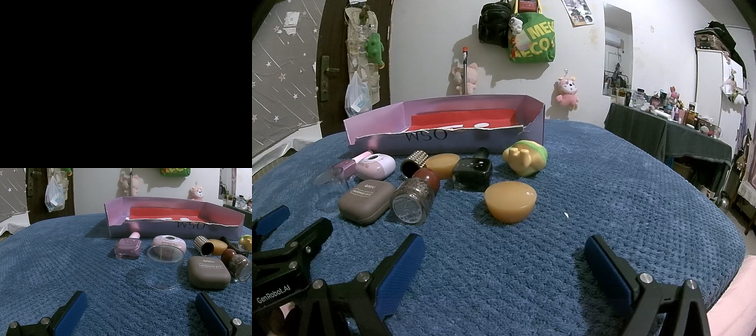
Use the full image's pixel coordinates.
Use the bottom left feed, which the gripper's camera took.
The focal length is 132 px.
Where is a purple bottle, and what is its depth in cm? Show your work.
Pixel: (128, 248)
Endpoints: (114, 245), (141, 245)
Size in pixels = 141 - 114 = 27 px
Physical size ≈ 3.7 cm
Depth = focal length · physical size / size in pixels = 132 · 3.7 / 27 = 18.1 cm
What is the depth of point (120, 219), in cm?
39.8
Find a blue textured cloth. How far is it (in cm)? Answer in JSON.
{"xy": [46, 269], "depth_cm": 15.1}
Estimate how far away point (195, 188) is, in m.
1.248
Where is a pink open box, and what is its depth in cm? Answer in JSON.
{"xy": [173, 226], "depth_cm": 23.3}
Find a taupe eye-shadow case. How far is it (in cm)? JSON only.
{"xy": [208, 272], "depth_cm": 12.2}
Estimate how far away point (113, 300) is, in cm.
11.4
